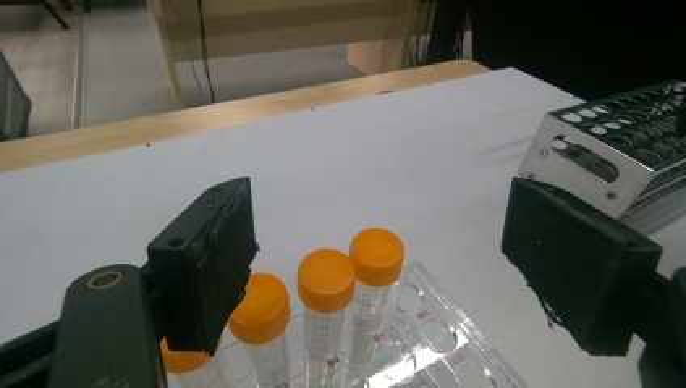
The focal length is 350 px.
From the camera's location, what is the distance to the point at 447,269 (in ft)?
0.917

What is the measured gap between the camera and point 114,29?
2658mm

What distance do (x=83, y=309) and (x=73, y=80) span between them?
8.290ft

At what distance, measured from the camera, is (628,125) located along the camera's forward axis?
0.324 meters

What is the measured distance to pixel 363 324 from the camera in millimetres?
162

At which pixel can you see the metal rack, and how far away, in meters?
(615,138), 0.309 meters

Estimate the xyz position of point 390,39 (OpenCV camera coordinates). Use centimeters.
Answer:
(24.4, -78.8, 178.3)

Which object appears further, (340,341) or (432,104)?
(432,104)

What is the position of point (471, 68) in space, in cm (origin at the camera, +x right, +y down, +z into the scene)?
(24.4, -23.8, 66.2)

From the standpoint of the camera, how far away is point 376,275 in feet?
0.425

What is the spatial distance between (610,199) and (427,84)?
35.7cm

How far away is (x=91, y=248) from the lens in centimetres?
27.1

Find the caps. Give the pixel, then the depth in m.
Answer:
(326, 278), 0.122 m

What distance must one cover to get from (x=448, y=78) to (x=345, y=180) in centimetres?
37.4

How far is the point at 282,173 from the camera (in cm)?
35.7

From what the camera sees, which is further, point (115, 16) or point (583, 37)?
point (115, 16)

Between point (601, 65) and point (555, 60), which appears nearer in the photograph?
point (601, 65)

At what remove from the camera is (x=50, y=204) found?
0.303m

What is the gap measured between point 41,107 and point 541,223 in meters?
2.301
